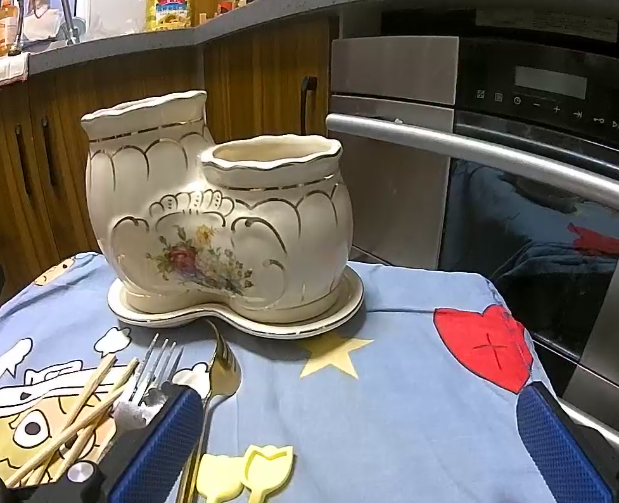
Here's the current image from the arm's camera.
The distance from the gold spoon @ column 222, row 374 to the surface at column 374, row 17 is 516mm.
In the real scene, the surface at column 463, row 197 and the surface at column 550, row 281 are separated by 134mm, point to point.
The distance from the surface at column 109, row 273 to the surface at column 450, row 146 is 328mm.
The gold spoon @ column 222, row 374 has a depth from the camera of 221mm.
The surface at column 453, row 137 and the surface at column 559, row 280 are 194mm apart.
